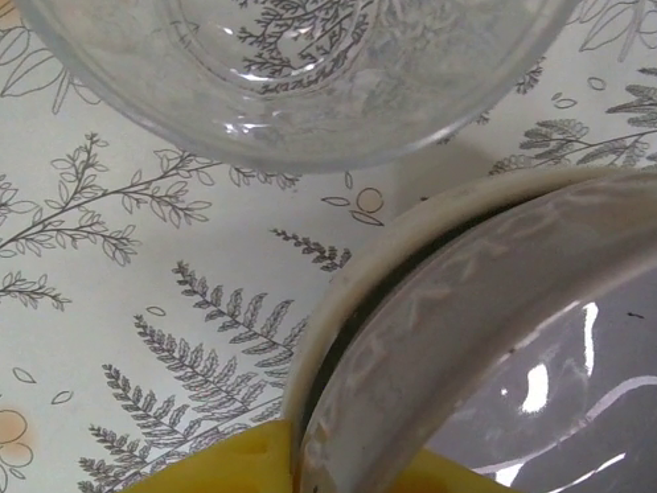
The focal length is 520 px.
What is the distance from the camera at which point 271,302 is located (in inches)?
5.88

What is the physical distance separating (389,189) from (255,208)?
38mm

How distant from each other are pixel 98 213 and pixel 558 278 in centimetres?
11.5

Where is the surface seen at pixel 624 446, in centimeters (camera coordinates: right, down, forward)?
(7.5, 5.1, 13.1)

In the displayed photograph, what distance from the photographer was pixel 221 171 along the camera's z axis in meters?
0.138

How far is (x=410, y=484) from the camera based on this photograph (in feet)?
0.234

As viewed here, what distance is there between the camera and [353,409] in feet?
0.232

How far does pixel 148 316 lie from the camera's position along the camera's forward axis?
0.473 feet

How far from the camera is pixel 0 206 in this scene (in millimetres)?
130

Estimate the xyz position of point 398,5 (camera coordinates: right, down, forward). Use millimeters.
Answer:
(18, -62, 135)

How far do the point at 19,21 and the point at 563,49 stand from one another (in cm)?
14.1

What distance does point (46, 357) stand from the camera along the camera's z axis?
0.467 ft

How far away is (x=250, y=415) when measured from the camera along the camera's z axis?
0.158m

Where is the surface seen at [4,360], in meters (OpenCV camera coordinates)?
(-0.092, 0.032, 0.140)

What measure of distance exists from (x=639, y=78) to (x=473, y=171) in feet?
0.177

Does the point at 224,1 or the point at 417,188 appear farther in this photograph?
the point at 417,188

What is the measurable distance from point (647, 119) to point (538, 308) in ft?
0.405

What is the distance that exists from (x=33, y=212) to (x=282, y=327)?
0.075 meters

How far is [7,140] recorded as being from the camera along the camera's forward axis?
12.7 cm
